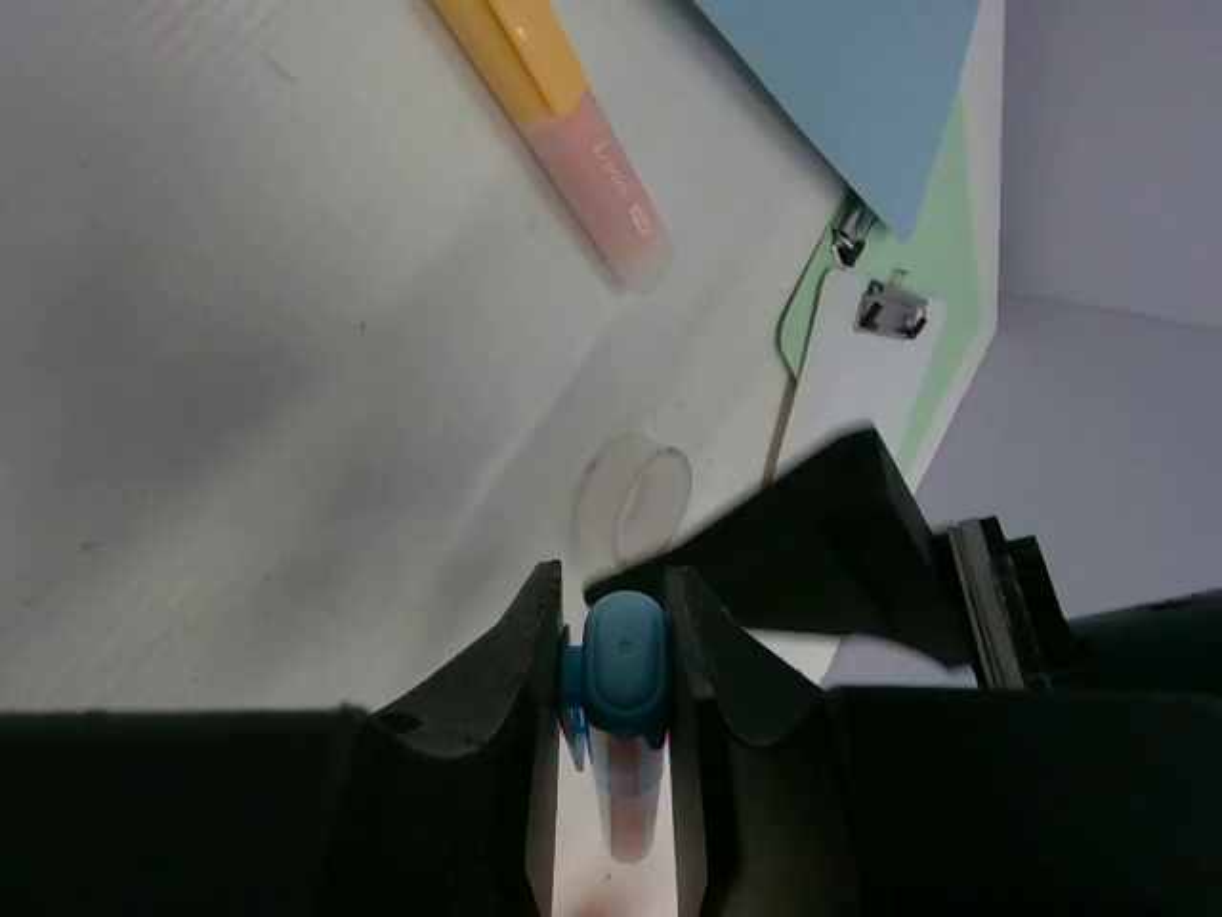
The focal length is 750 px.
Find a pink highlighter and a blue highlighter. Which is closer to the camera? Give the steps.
Pink highlighter: at (516, 39), depth ≈ 17.9 cm
Blue highlighter: at (613, 677), depth ≈ 11.3 cm
Depths: 11.3 < 17.9
Answer: blue highlighter
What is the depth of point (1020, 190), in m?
0.627
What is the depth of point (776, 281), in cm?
34.4
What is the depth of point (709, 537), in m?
0.177
